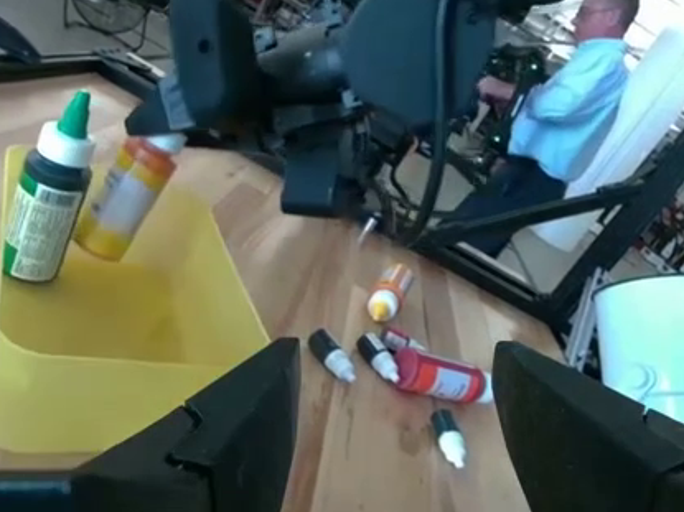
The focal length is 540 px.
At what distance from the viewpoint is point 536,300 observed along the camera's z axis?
784 millimetres

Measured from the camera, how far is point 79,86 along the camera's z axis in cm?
66.4

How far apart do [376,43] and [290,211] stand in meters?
0.128

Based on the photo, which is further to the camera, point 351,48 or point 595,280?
point 595,280

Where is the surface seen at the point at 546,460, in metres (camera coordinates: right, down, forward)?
(0.032, 0.033, 0.082)

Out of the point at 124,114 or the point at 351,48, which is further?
the point at 124,114

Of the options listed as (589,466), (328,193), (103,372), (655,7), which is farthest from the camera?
(655,7)

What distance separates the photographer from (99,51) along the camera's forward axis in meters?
0.741

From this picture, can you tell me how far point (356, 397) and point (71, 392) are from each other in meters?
0.222

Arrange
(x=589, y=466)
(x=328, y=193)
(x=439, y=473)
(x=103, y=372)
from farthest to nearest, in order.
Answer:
(x=439, y=473)
(x=328, y=193)
(x=103, y=372)
(x=589, y=466)

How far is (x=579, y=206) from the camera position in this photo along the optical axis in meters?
0.720

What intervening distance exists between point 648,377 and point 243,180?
0.487 m

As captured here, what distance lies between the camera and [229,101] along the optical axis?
0.817ft

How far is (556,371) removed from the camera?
3.46 inches

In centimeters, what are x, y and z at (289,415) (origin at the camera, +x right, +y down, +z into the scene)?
(-0.9, 2.8, 9.1)

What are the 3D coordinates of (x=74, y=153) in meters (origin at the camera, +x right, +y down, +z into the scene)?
(-0.147, -0.056, 0.299)

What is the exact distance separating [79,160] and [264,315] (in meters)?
0.189

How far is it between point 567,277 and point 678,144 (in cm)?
22.2

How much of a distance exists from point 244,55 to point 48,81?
0.475 m

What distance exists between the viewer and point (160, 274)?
0.397 metres

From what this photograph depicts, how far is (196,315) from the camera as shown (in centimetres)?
34.9

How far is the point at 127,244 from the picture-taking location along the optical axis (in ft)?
1.131

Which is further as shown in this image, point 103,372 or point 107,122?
point 107,122
